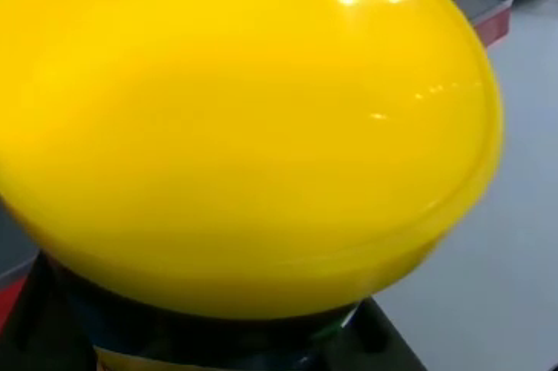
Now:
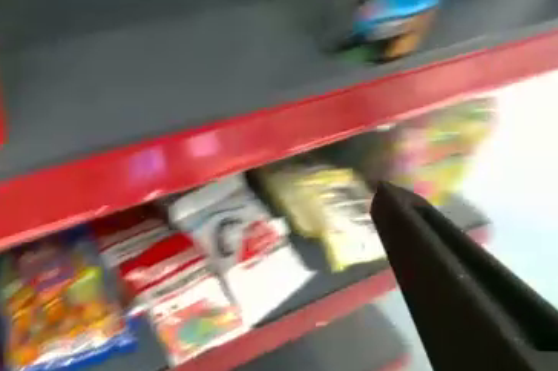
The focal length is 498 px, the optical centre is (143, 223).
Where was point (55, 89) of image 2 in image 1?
out of view
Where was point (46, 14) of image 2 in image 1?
out of view
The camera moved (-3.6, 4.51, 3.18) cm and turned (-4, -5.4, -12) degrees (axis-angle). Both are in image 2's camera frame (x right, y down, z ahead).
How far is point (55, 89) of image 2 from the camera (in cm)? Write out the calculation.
Match in image 1: out of view, so can't triangulate
Depth ≈ 35.4 cm
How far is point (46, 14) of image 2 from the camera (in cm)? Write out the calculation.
Match in image 1: out of view, so can't triangulate
Depth ≈ 43.3 cm
